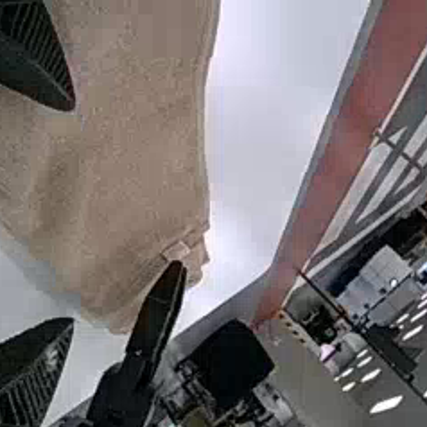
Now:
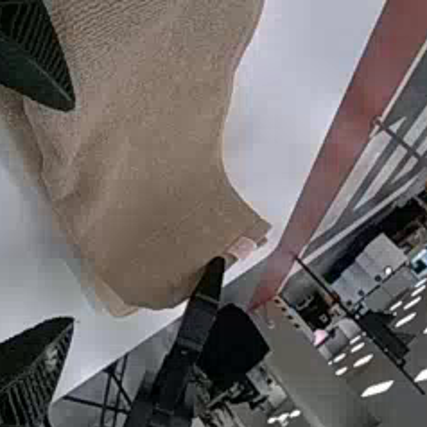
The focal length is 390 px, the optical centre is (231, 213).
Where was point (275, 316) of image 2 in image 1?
[280, 332]
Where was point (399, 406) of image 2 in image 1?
[408, 422]
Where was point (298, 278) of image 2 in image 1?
[302, 293]
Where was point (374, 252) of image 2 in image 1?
[378, 264]
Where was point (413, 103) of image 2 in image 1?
[412, 113]
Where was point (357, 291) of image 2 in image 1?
[363, 304]
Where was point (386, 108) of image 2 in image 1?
[385, 119]
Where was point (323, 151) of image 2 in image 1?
[323, 164]
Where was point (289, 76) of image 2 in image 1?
[268, 87]
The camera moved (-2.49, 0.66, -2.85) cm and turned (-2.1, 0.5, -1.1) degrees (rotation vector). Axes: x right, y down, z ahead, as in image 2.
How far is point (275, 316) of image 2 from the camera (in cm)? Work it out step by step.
Match in image 1: (280, 332)
Lens distortion: small
Corrected for the turn = (280, 332) rotated by (2.1, -0.5, 1.1) degrees = (274, 317)
Parallax in x = 274 - 275 = -1 px, too small to triangulate
Depth ≈ 661.1 cm
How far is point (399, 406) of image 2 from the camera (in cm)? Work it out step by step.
Match in image 1: (408, 422)
Lens distortion: small
Corrected for the turn = (408, 422) rotated by (2.1, -0.5, 1.1) degrees = (397, 406)
Parallax in x = 397 - 399 = -2 px, too small to triangulate
Depth ≈ 606.6 cm
